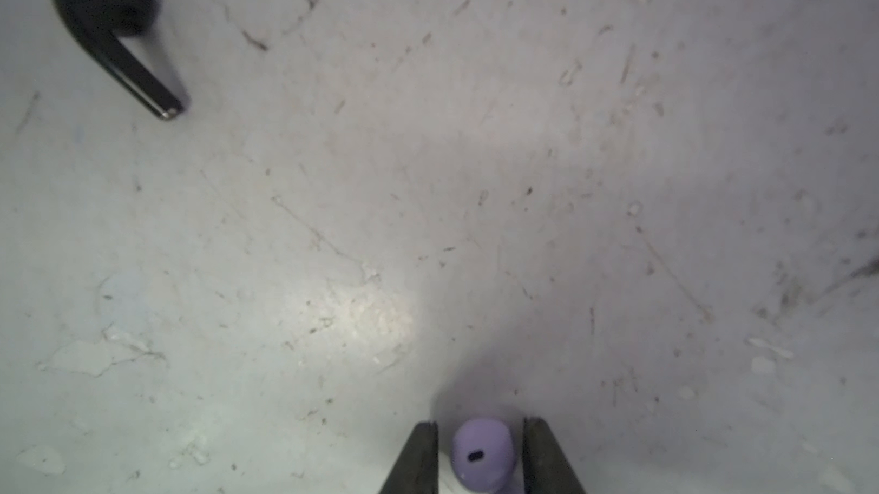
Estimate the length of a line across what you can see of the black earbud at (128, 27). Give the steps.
True span ≈ 1.8 cm
Opposite edges: (94, 59), (156, 3)
Span in pixels = sqrt((156 - 94)^2 + (59 - 3)^2) = 84 px
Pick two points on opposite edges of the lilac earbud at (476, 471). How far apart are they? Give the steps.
True span ≈ 1.5 cm
Opposite edges: (456, 476), (515, 464)
Span in pixels = sqrt((515 - 456)^2 + (476 - 464)^2) = 60 px
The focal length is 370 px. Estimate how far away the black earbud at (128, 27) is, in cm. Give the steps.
Distance from the camera = focal length * true span / span in pixels = 370 * 1.8 / 84 = 7.9 cm
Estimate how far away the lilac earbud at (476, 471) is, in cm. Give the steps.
Distance from the camera = focal length * true span / span in pixels = 370 * 1.5 / 60 = 9.2 cm
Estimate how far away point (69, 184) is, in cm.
9.6
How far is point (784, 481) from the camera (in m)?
0.092
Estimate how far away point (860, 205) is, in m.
0.078
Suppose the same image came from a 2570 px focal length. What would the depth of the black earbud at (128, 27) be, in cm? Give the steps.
Distance from the camera = focal length * true span / span in pixels = 2570 * 1.8 / 84 = 55.1 cm
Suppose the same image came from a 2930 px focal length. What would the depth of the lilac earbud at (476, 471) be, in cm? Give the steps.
Distance from the camera = focal length * true span / span in pixels = 2930 * 1.5 / 60 = 73.2 cm
